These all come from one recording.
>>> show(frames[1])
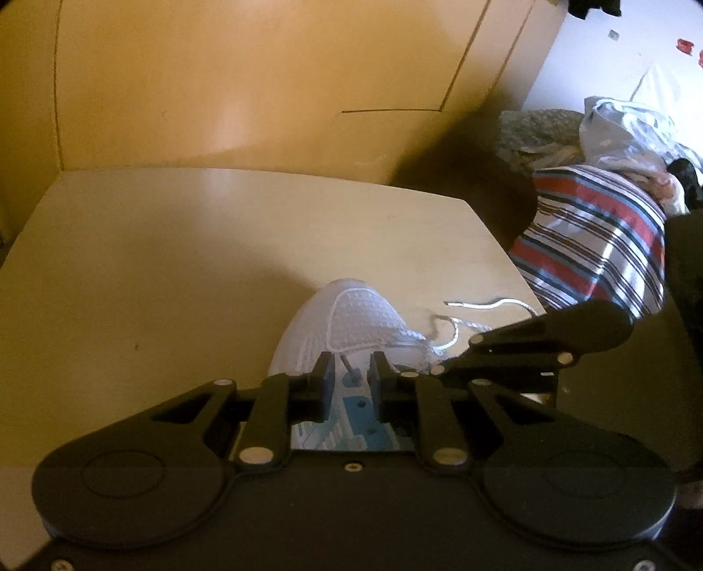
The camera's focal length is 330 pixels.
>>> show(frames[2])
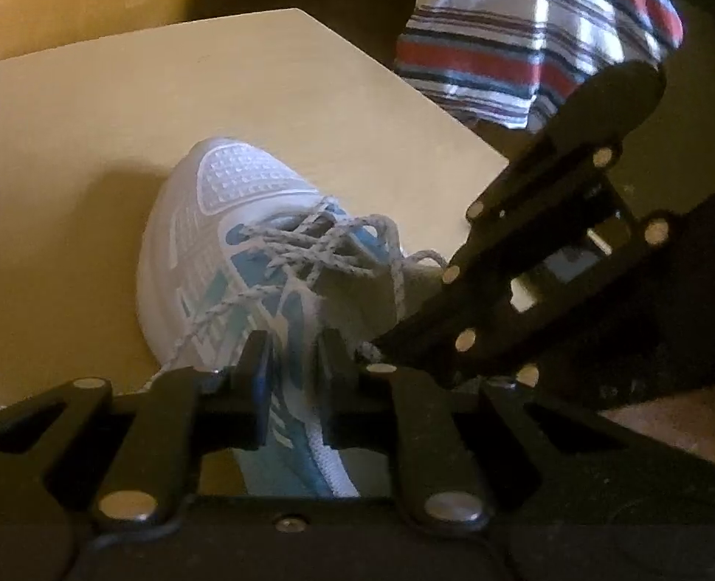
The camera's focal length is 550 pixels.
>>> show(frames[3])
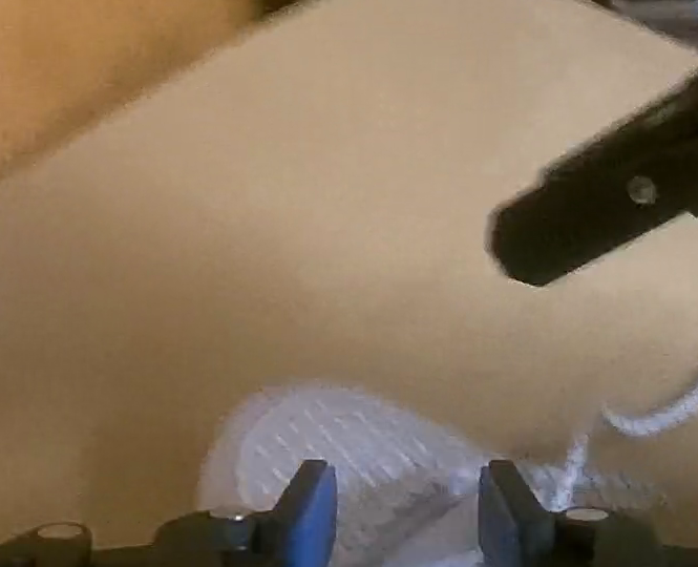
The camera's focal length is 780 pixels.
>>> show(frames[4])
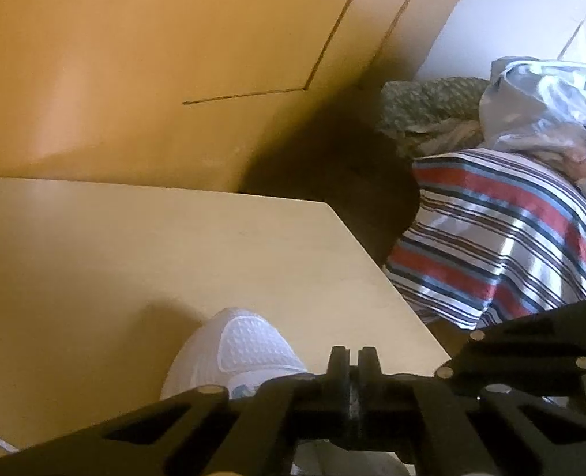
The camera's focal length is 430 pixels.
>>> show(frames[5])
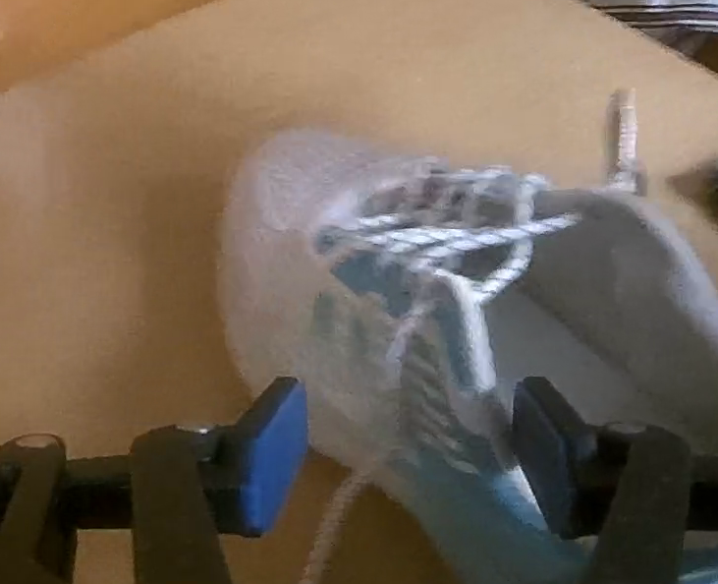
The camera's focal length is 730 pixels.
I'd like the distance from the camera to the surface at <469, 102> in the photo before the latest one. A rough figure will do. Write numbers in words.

Ninety-eight centimetres.

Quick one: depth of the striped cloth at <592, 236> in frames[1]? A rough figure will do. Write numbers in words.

Forty-seven centimetres.

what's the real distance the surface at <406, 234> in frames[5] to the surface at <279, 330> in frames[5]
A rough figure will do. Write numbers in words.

Six centimetres.

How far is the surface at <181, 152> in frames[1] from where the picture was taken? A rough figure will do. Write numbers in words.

Thirty-six centimetres.

